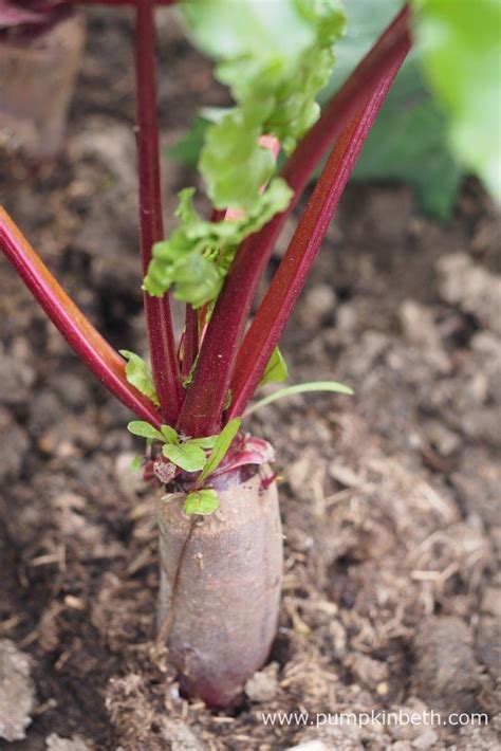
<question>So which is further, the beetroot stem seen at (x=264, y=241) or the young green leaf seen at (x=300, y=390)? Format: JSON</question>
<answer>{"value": "young green leaf"}</answer>
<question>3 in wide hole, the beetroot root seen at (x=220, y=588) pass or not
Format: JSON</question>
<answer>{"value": true}</answer>
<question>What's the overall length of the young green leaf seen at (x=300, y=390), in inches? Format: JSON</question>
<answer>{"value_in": 1.5}</answer>
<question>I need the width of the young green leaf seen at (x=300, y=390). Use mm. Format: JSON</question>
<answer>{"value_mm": 4}</answer>
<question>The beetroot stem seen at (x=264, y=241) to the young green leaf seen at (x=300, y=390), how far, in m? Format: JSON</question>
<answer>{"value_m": 0.098}</answer>
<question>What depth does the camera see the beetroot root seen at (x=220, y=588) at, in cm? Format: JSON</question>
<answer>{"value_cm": 53.2}</answer>
